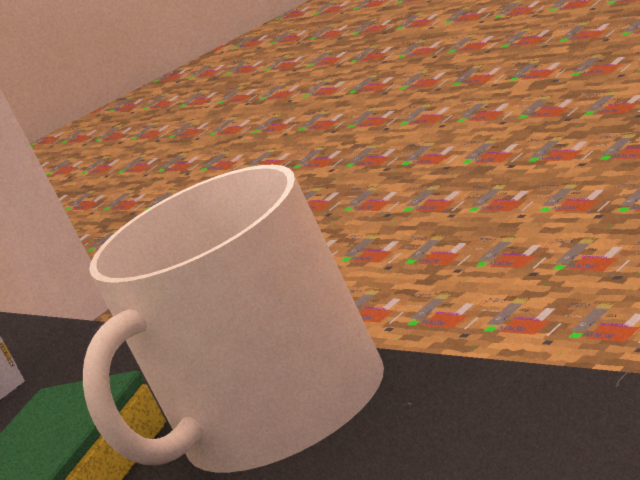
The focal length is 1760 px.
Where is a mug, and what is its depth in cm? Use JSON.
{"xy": [230, 325], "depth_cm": 65.8}
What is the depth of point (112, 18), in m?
4.25
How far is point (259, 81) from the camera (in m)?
3.88
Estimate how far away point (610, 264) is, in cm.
231.5
